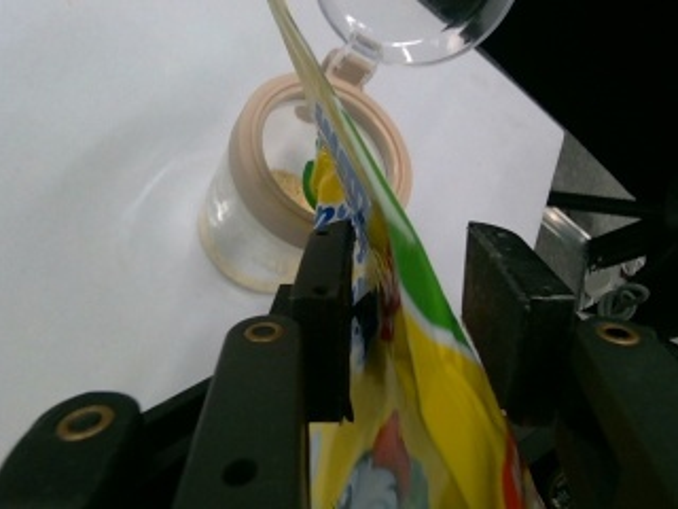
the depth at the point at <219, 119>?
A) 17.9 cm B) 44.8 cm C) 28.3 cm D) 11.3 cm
C
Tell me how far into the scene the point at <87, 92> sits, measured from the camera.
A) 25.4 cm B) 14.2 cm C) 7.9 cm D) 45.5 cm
A
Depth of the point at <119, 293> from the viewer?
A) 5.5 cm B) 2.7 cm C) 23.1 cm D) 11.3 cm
C
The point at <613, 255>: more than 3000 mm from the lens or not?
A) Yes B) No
B
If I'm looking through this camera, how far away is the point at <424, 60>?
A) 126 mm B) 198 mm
B
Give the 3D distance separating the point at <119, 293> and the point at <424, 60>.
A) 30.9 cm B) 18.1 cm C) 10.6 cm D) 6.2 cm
B
